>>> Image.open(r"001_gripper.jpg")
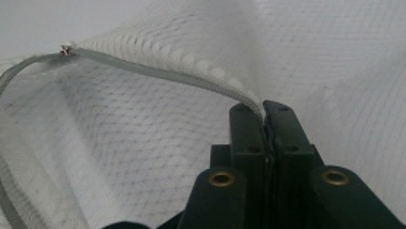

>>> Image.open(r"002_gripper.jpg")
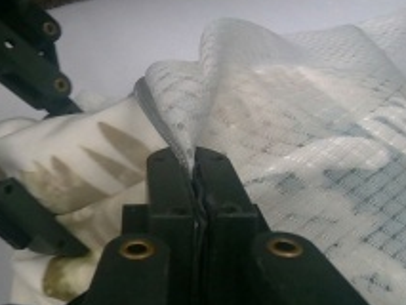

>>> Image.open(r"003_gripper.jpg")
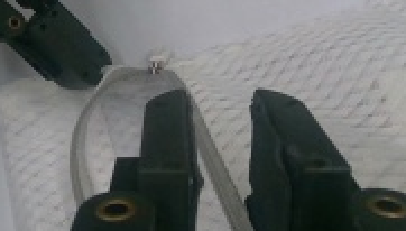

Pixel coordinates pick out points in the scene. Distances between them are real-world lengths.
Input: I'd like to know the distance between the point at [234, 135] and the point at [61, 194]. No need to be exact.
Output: 78 millimeters.
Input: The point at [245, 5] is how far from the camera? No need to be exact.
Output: 249 millimeters.
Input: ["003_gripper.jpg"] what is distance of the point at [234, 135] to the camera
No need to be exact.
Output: 188 millimeters.
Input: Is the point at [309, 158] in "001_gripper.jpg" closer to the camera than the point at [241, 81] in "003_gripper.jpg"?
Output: Yes.
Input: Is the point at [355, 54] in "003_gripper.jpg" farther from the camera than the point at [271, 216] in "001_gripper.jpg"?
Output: Yes.
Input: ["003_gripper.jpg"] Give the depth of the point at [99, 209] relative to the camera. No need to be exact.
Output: 69 millimeters.
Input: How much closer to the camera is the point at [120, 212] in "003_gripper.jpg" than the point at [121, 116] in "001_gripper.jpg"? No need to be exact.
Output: 122 millimeters.
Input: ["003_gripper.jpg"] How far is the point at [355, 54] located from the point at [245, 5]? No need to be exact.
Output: 61 millimeters.
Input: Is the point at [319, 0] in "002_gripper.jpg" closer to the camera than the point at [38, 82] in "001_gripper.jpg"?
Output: No.
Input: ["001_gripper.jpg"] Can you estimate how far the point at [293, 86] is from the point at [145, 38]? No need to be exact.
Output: 98 millimeters.
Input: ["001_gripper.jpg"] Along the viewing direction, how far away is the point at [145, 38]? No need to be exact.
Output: 175 millimeters.
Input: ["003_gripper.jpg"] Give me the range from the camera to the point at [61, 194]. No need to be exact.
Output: 205 millimeters.
